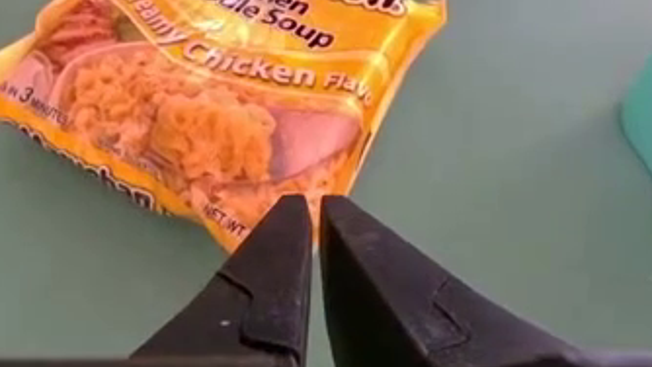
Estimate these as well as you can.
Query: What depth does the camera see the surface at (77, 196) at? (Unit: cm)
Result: The depth is 22.1 centimeters.
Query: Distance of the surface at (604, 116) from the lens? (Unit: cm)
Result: It's 25.7 centimeters away.
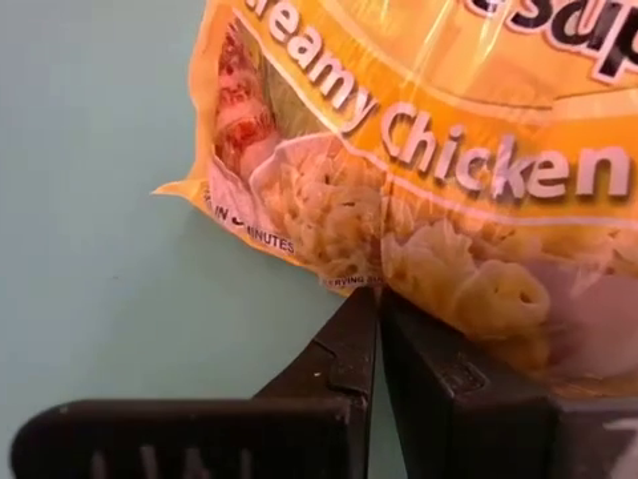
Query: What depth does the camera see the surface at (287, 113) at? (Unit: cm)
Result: The depth is 10.0 centimeters.
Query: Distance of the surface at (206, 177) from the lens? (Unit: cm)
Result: It's 11.4 centimeters away.
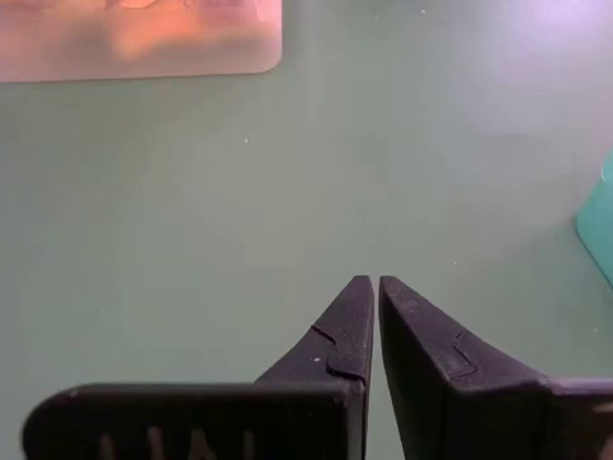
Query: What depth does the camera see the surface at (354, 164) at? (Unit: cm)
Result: The depth is 26.6 centimeters.
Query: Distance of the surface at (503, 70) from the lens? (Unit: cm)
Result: It's 30.3 centimeters away.
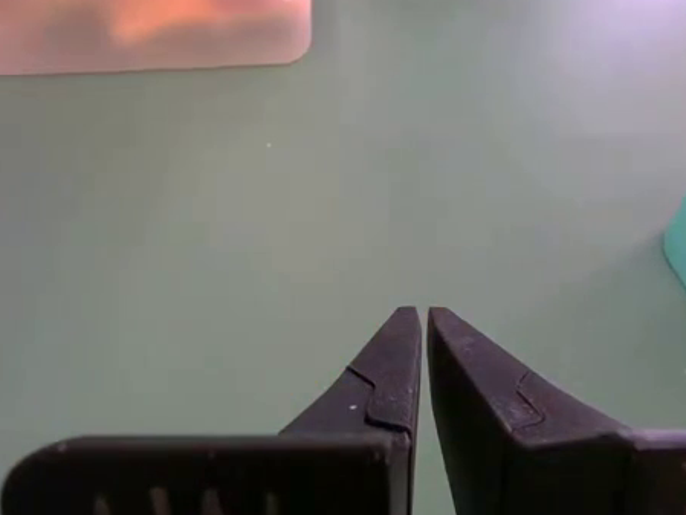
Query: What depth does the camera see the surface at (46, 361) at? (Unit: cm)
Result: The depth is 22.5 centimeters.
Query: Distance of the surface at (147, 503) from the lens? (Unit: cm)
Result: It's 3.6 centimeters away.
